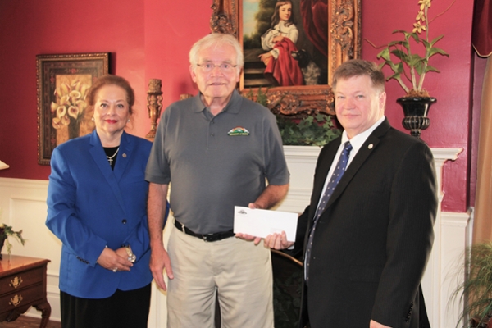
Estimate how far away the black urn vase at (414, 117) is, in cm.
269.5
